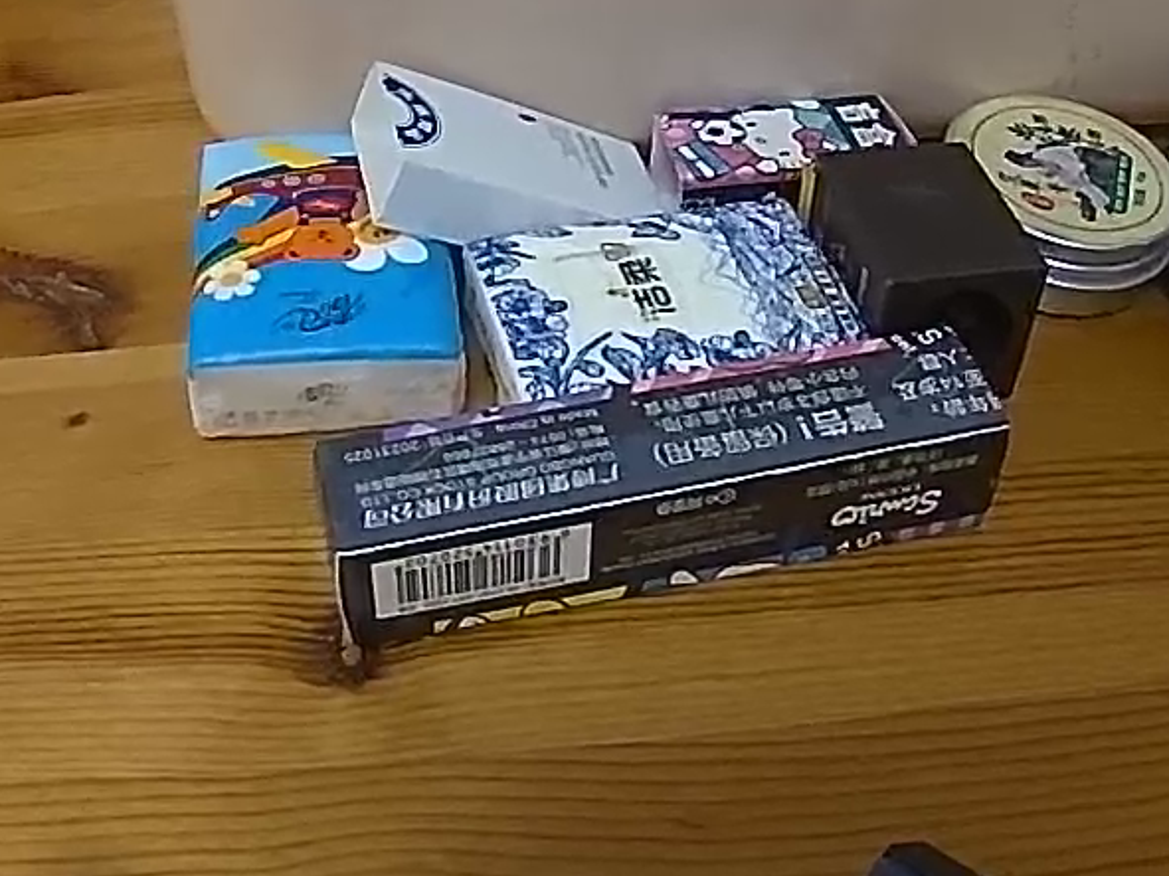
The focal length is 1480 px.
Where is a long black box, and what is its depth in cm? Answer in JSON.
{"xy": [659, 495], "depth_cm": 22.0}
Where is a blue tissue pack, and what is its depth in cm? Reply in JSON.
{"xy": [313, 297], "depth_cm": 25.6}
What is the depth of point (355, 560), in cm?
21.6
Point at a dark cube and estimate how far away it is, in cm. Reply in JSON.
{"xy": [926, 248], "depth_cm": 24.2}
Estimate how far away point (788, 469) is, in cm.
22.2
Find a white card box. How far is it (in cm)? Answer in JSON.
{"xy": [501, 149], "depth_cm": 26.9}
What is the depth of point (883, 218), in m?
0.249
